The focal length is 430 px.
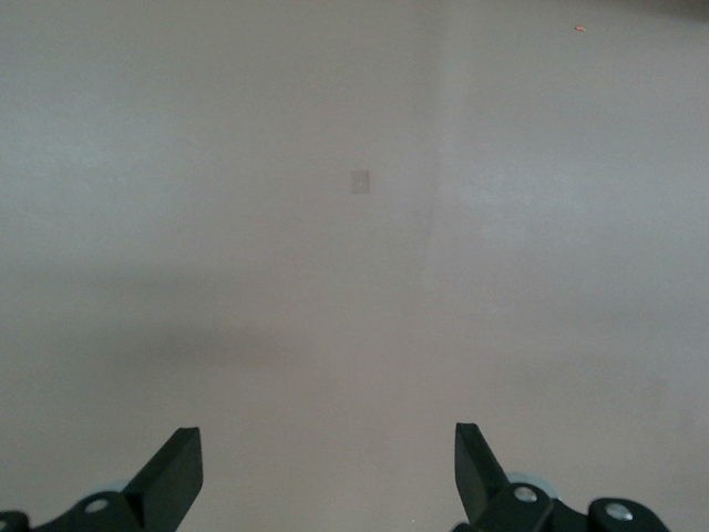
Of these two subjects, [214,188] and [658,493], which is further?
[658,493]

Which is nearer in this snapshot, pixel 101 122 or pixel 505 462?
pixel 101 122

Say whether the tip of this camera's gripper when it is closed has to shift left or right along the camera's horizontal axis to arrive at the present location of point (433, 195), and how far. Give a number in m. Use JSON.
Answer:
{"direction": "right", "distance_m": 0.107}

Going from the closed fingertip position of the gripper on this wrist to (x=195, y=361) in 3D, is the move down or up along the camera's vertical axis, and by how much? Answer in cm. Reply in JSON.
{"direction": "down", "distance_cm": 5.7}

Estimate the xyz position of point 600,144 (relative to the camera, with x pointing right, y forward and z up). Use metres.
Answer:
(0.315, 0.552, 0.164)

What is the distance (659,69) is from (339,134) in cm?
41.9

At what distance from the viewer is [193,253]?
543 millimetres

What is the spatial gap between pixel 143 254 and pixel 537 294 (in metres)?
0.52

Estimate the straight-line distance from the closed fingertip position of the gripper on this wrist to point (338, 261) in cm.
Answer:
39.6

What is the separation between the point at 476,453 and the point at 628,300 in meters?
0.56

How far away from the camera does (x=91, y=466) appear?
0.57 m

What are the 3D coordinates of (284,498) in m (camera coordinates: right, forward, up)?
(-0.102, 0.587, -0.313)

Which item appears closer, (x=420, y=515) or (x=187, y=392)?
(x=187, y=392)

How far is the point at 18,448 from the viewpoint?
560 mm

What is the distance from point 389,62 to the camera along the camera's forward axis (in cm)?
52.7

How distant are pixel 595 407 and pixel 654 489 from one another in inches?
6.22

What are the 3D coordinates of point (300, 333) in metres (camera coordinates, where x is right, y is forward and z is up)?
(-0.075, 0.562, -0.081)

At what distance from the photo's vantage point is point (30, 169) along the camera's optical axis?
1.709 ft

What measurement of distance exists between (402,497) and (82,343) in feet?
1.56

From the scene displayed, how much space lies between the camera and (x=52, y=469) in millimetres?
566

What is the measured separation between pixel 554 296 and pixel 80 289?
2.023 feet

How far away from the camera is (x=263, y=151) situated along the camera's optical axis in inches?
20.97

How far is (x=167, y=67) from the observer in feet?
1.69

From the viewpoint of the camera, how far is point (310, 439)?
0.58 m

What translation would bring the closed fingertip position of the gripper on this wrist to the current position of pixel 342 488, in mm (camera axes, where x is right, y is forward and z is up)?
(-10, 426, -238)
